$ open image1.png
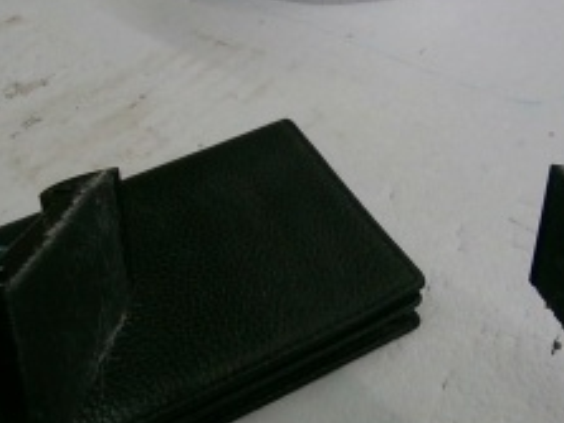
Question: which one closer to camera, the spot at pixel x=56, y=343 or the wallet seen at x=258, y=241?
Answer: spot at pixel x=56, y=343

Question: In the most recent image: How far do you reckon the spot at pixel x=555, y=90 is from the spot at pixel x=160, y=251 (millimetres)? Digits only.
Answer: 184

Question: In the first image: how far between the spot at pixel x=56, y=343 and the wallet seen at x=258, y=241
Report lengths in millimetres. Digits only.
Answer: 95

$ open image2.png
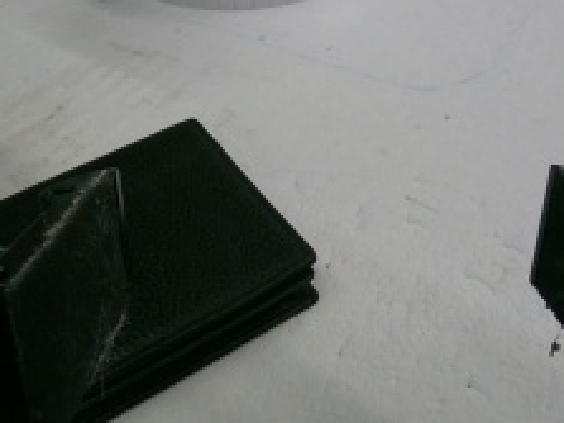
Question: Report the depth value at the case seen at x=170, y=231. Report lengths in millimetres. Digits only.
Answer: 179

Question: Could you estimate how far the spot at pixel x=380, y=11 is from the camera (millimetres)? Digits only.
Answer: 306

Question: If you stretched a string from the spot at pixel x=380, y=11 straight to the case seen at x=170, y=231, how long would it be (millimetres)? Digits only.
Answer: 195

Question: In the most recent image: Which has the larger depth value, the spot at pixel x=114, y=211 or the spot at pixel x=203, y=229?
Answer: spot at pixel x=203, y=229

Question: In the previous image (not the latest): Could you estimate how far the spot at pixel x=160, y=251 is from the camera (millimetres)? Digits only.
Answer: 171

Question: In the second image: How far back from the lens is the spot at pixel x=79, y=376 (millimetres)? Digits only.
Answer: 87

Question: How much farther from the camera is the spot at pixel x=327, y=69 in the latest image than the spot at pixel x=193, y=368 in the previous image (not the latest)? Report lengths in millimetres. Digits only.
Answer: 127

